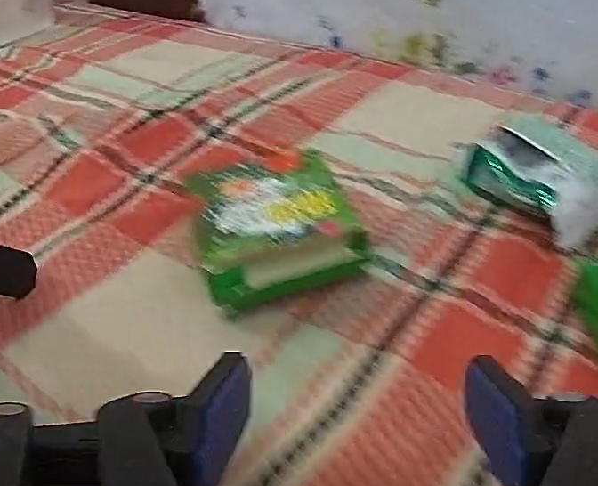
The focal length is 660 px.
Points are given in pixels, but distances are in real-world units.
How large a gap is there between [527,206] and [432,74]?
0.167 meters

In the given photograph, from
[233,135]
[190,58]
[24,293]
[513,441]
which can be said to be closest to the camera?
[513,441]

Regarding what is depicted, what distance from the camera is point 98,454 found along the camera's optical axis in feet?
0.284

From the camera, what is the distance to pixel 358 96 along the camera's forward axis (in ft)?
1.200

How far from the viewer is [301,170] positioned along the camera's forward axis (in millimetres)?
259

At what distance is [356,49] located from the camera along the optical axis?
46.5 cm

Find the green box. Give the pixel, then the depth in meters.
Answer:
(278, 231), 0.231 meters

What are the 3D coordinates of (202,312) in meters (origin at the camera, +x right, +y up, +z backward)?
(-0.034, -0.024, -0.228)

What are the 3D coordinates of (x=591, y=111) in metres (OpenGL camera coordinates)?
(0.169, 0.076, -0.352)

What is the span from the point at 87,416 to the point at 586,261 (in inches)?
7.46

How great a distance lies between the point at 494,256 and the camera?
244 millimetres

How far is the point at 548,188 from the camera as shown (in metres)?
0.249

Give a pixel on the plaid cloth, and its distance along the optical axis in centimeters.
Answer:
(108, 152), 31.6 centimeters

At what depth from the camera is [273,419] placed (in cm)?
18.8

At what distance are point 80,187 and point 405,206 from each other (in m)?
0.150

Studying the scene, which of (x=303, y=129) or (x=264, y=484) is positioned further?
(x=303, y=129)

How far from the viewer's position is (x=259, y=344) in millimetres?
214

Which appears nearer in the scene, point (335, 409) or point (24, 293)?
point (335, 409)

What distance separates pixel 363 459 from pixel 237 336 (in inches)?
2.51
